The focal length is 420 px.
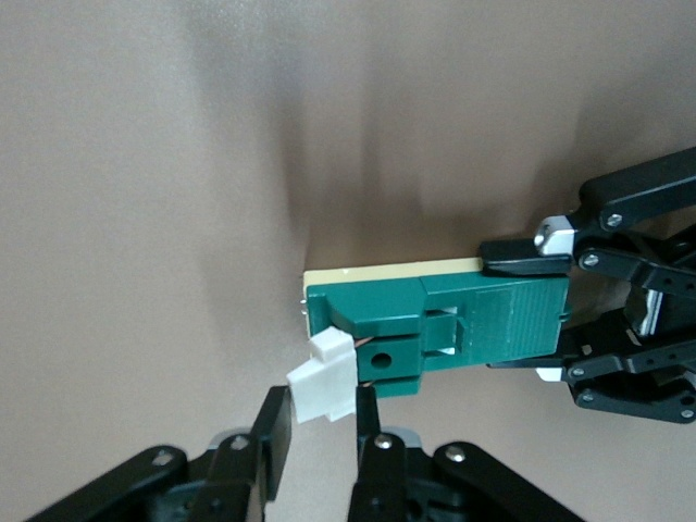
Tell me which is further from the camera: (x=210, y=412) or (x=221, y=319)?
(x=210, y=412)

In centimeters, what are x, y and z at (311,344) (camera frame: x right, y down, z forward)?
(-1.5, 3.1, 15.8)

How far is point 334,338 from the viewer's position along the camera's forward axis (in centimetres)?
15.4

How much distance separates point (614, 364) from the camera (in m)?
0.198

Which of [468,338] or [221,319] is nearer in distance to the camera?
[468,338]

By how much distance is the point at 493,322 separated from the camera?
0.628ft

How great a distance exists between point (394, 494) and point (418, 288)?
0.104 meters

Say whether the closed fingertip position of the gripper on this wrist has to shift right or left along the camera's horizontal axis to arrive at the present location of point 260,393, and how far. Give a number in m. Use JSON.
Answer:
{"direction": "left", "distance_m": 0.039}

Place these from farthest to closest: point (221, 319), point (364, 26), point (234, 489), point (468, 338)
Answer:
point (221, 319)
point (468, 338)
point (364, 26)
point (234, 489)

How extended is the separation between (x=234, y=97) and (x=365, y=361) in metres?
0.120

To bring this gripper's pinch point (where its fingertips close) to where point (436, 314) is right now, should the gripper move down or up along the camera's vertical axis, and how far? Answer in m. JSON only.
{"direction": "up", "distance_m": 0.037}

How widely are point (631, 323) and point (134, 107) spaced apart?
24.2 cm

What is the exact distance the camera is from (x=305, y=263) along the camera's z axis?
203mm

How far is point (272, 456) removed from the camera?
12.6 centimetres

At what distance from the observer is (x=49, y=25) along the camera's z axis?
15.5 centimetres

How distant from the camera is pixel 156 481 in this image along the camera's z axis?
0.333ft

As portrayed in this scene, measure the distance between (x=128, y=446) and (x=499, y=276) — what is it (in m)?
0.225

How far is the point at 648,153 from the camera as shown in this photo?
19.6cm

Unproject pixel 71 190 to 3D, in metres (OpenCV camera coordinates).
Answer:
(-0.121, -0.031, 0.180)

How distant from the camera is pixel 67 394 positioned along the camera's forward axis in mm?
223

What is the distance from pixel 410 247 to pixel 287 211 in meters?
0.061

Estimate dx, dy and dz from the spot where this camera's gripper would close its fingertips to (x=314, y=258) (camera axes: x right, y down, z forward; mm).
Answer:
(-6, -62, 38)

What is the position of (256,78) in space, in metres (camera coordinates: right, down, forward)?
(-0.038, -0.074, 0.168)

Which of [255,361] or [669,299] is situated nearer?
[669,299]

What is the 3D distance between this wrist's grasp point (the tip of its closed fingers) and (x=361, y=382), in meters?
0.023

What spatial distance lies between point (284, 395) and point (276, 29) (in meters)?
0.138

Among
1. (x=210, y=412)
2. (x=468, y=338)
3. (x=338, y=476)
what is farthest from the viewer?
(x=338, y=476)
